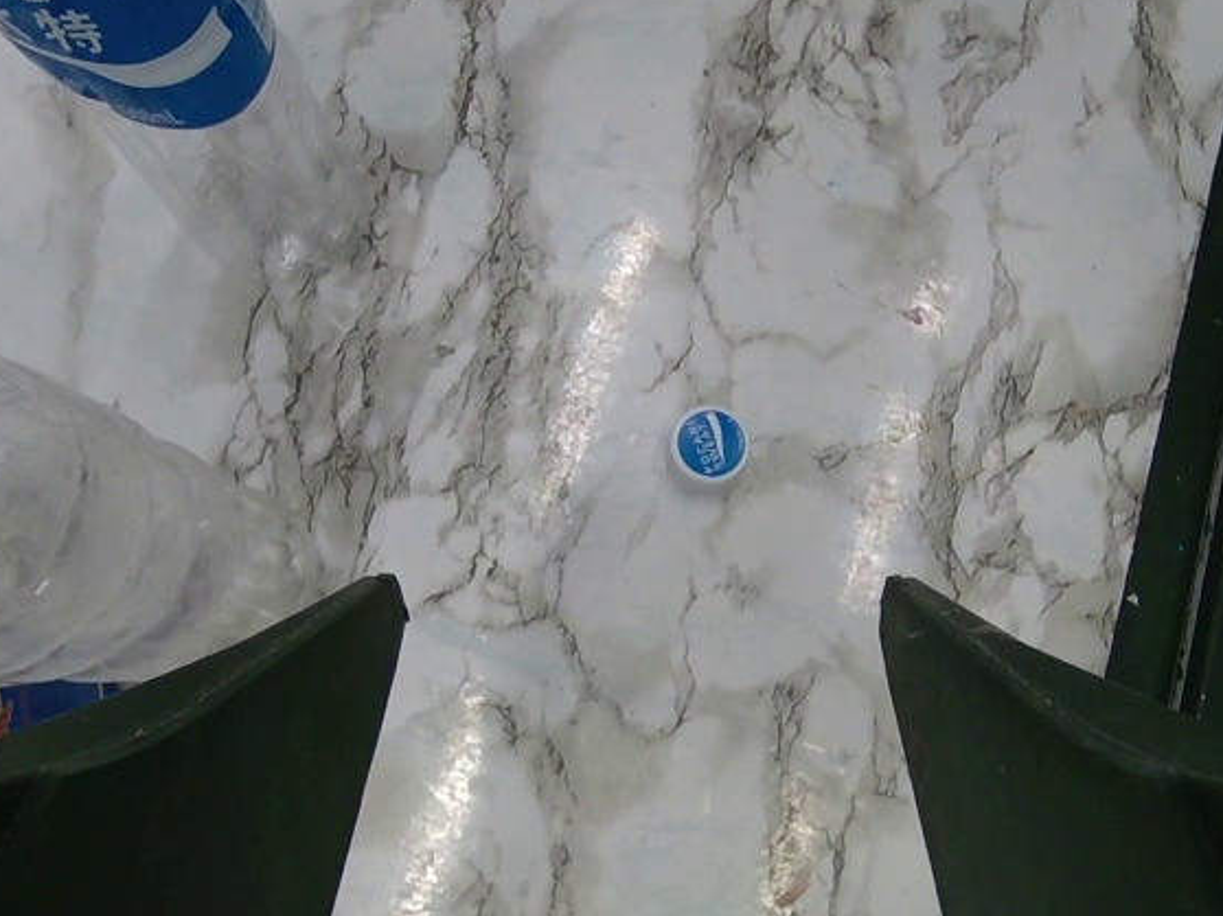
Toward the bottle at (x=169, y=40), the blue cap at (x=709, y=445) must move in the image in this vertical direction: up.
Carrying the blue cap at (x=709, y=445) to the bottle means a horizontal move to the left in the frame.
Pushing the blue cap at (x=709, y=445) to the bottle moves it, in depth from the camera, closer
